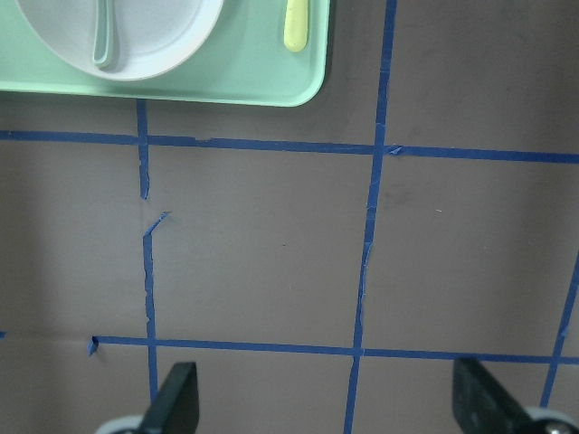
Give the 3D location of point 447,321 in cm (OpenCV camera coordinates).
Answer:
(18.0, 11.9, 48.4)

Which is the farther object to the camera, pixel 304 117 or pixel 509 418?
pixel 304 117

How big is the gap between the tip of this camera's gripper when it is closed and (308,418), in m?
0.41

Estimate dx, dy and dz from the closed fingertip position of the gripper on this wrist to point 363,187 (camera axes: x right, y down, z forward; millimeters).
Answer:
(64, -90, 282)

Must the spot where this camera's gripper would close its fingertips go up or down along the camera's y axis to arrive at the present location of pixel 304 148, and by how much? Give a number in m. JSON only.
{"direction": "up", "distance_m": 0.130}

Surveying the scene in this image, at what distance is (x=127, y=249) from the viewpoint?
0.46 meters

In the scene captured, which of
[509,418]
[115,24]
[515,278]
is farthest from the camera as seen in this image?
[515,278]

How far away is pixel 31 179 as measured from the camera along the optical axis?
0.45 metres

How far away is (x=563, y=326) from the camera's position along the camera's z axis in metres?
0.48

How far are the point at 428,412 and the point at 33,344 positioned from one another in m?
0.49

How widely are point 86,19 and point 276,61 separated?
185 mm

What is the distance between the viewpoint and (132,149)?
435mm

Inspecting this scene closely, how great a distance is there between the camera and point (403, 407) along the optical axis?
51.6cm

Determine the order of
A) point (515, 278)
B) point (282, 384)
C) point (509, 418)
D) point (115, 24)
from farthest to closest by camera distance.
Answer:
point (282, 384), point (515, 278), point (115, 24), point (509, 418)

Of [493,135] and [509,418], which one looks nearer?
[509,418]

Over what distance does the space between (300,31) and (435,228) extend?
245mm

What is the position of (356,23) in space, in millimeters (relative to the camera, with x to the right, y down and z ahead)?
(63, -186, 399)

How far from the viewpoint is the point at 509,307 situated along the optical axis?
1.569 ft

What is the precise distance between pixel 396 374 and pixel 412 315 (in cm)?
8.1

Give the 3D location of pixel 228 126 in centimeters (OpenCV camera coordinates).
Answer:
(-6.4, -9.4, 42.8)

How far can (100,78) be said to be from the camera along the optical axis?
395 millimetres

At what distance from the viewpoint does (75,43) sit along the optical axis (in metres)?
0.41

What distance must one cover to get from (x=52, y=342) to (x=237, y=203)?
28.4 centimetres

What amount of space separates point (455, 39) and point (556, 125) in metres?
0.14

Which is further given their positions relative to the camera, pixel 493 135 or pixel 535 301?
pixel 535 301

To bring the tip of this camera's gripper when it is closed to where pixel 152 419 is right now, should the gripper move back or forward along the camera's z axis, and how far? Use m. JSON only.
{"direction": "back", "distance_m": 0.050}

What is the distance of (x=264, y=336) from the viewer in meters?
0.49
